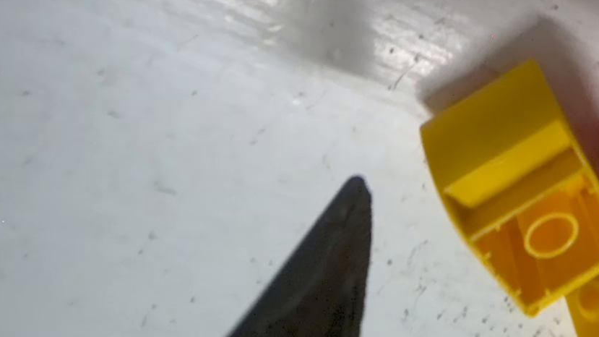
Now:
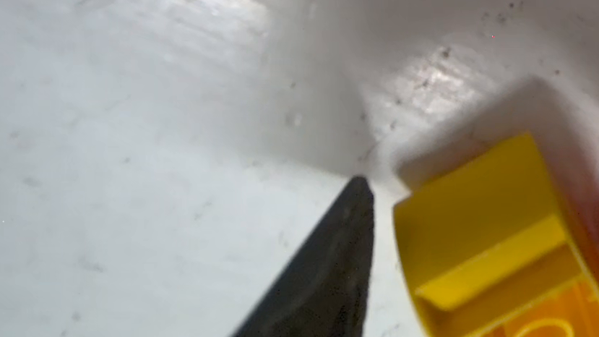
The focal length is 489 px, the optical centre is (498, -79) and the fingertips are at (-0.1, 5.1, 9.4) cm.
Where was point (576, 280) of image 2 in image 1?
[579, 174]
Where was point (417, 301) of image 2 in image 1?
[446, 199]
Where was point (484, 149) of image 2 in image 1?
[494, 76]
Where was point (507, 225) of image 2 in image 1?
[518, 133]
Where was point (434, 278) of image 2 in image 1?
[459, 179]
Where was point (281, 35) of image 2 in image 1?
out of view
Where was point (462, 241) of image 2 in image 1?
[480, 149]
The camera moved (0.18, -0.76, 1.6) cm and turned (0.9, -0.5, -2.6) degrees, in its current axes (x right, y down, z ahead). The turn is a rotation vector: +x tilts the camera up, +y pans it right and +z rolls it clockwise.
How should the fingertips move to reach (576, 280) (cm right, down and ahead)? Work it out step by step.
In image 1: (579, 174)
Lens distortion: small
Without the rotation = (579, 174) rotated by (-0.9, 0.5, 2.6) degrees = (572, 188)
Parallax in y = 188 − 280 = -92 px
Pixels from centre = 188 − (-79) = 267 px
Depth = (focal length × move down − pixels from centre × move ahead) ÷ parallax = (489 × (-0.76) − 267 × 1.6) ÷ (-92) = (-371.64 − 427.2) ÷ (-92) = -798.84 ÷ (-92) = 8.7 cm
Right of the camera ≈ 1.4 cm
Down from the camera ≈ 6.0 cm
Offset = (right, down, depth) − fingertips = (1.4, 6.0, 8.7) − (-0.1, 5.1, 9.4) = (1.5, 0.9, -0.7) cm
Between the fingers? yes
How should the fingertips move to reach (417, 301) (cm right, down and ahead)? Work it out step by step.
In image 1: (446, 199)
Lens distortion: small
Without the rotation = (446, 199) rotated by (-0.9, 0.5, 2.6) degrees = (437, 206)
Parallax in y = 206 − 301 = -95 px
Pixels from centre = 206 − (-79) = 285 px
Depth = (focal length × move down − pixels from centre × move ahead) ÷ parallax = (489 × (-0.76) − 285 × 1.6) ÷ (-95) = (-371.64 − 456) ÷ (-95) = -827.64 ÷ (-95) = 8.7 cm
Right of the camera ≈ -1.4 cm
Down from the camera ≈ 6.4 cm
Offset = (right, down, depth) − fingertips = (-1.4, 6.4, 8.7) − (-0.1, 5.1, 9.4) = (-1.3, 1.3, -0.7) cm
Between the fingers? yes
